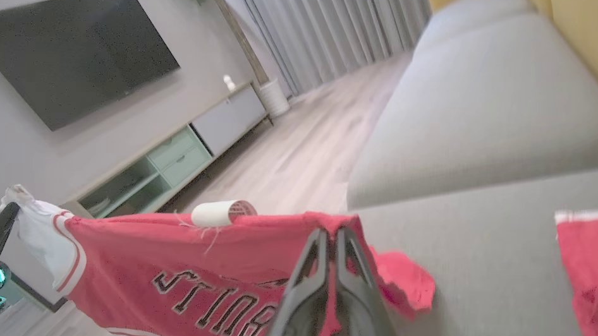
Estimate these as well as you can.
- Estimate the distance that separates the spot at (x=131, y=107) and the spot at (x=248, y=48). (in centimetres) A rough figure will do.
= 145
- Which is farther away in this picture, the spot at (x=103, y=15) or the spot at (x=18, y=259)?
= spot at (x=103, y=15)
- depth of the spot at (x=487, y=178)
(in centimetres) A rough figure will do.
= 55
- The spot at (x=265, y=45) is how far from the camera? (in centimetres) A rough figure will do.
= 417
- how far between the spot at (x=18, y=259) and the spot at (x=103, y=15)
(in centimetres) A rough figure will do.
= 177
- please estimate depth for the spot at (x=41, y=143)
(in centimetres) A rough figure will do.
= 205
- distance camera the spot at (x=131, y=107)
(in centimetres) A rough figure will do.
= 257
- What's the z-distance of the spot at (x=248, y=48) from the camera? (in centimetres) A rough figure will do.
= 353
